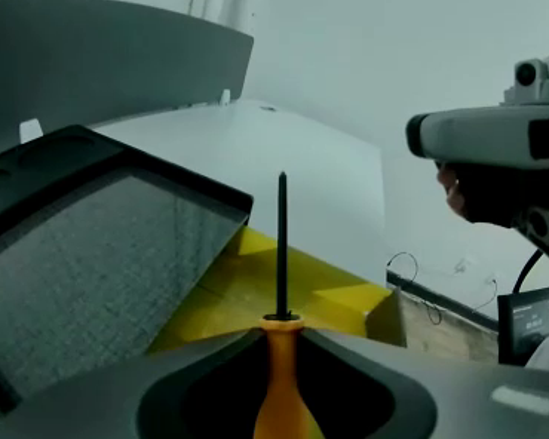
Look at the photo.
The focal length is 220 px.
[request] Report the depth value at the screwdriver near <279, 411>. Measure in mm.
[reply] 93 millimeters
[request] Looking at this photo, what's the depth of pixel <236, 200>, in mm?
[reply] 193 millimeters
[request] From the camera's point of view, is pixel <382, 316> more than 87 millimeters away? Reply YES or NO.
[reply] YES
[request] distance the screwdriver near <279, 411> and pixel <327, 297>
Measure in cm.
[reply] 13 centimeters
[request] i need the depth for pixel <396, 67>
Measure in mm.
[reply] 681 millimeters
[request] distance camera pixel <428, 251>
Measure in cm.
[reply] 102 centimeters
